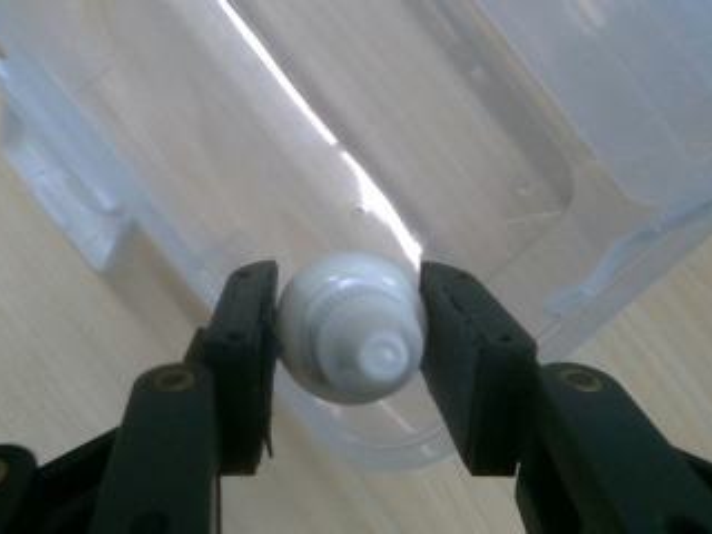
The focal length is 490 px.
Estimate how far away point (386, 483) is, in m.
0.260
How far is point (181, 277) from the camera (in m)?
0.255
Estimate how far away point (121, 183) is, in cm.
15.6
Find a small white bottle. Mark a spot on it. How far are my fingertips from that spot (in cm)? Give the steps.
Where the fingertips would meet: pixel (340, 294), depth ≈ 11.2 cm
Small white bottle: pixel (350, 310), depth ≈ 8.1 cm
Ahead = object depth - fingertip depth = 8.1 - 11.2 = -3.1 cm
Right of the fingertips ≈ -0.1 cm
Down from the fingertips ≈ 0.1 cm
Straight-line distance = √(ahead² + right² + down²) = √((-3.1)² + (-0.1)² + 0.1²) = 3.1 cm
